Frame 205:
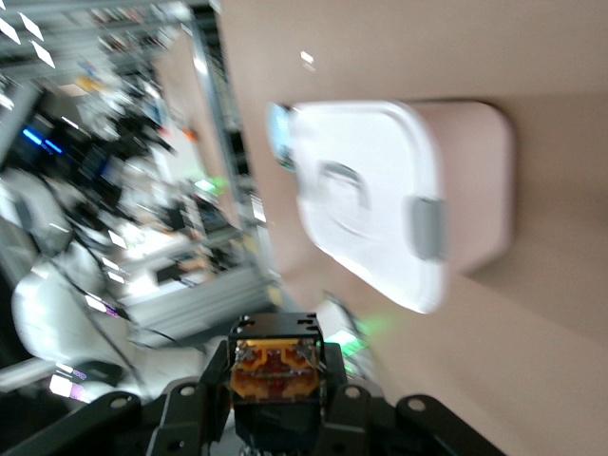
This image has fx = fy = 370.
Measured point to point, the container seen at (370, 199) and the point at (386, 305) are 0.432 m apart.
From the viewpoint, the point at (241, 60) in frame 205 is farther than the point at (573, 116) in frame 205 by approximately 0.850 m.
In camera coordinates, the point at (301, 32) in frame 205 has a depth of 0.774 m.
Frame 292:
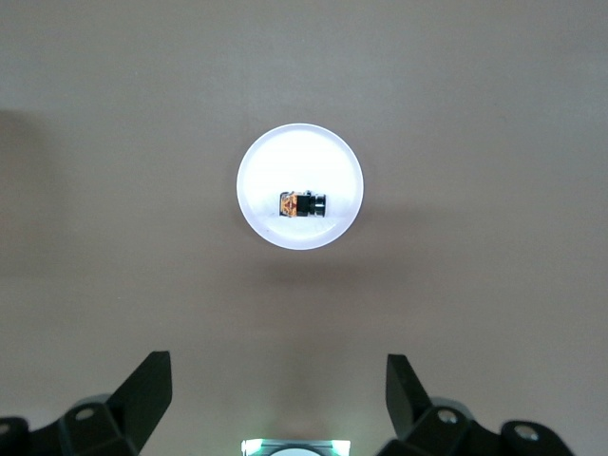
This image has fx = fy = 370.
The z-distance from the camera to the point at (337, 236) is 0.547 m.
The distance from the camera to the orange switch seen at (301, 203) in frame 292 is 0.524 m.
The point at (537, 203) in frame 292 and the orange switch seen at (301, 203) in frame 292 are 0.354 m apart.
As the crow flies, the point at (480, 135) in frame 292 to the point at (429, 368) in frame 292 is 0.379 m.
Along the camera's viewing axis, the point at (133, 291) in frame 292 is 0.589 m out.
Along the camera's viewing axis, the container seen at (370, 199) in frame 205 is 0.427 m out.
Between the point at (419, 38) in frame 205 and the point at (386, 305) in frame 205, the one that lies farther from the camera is the point at (386, 305) in frame 205.
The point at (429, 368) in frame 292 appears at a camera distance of 0.611 m.
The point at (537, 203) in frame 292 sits 0.548 m from the camera.
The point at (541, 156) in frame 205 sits 0.380 m from the camera.
